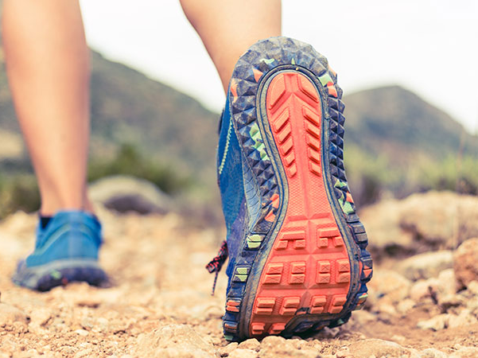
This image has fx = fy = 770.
Q: What's the camera depth reading for the blue running shoe near (286, 197)? Tell me briefly.
A: Roughly 0.551 metres.
Q: Estimate the camera's range to the second blue shoe near (64, 253). Tell me briefly.
A: Estimated at 0.759 metres.
Q: How far into the scene is the red rubber outsole near (306, 216), counting from the camera? Tell me briefly.
A: Roughly 0.552 metres.
